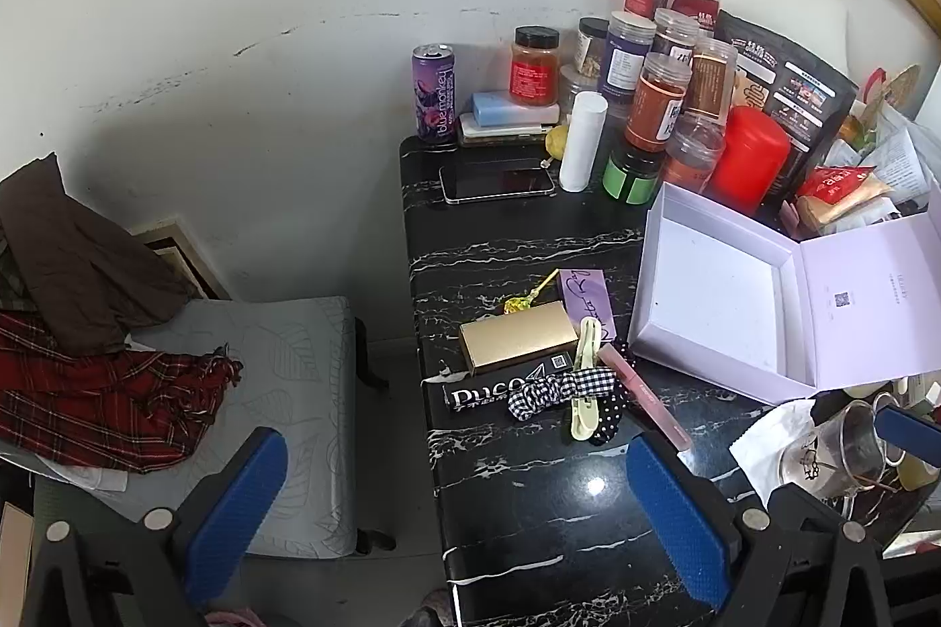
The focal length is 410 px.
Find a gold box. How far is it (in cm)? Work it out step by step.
Position in the image: (504, 340)
Endpoints: (462, 350), (570, 322)
Size in the image = sqrt((570 - 462)^2 + (350 - 322)^2) = 112 px
Physical size ≈ 10.3 cm
Distance = focal length * physical size / size in the image = 410 * 10.3 / 112 = 37.7 cm
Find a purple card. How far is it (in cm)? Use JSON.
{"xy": [582, 288], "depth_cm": 41.2}
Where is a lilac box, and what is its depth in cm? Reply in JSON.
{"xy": [773, 319], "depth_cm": 40.1}
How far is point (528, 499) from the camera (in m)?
0.32
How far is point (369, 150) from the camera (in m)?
0.61
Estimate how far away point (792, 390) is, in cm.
31.0
